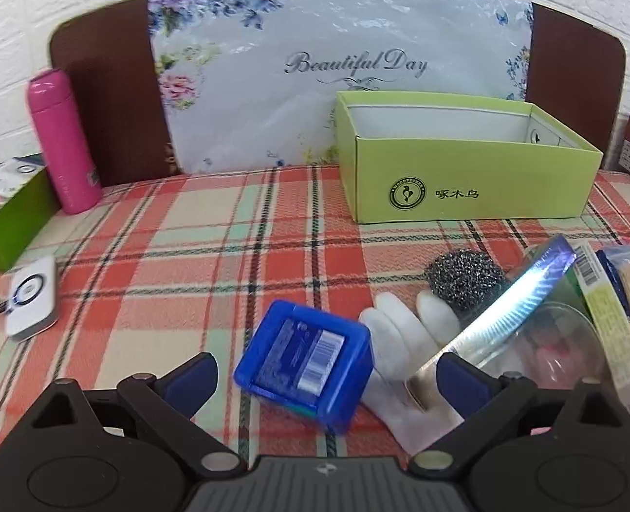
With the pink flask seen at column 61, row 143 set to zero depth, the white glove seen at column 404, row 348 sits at -5 inches.
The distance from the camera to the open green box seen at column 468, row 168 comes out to 12 inches.
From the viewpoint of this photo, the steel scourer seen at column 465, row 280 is 9 inches away.
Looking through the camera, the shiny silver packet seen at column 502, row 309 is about 7 inches away.
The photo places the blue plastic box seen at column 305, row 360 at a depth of 7 inches.
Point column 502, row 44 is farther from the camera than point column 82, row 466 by 13 inches.
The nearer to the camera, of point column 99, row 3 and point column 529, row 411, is point column 529, row 411.
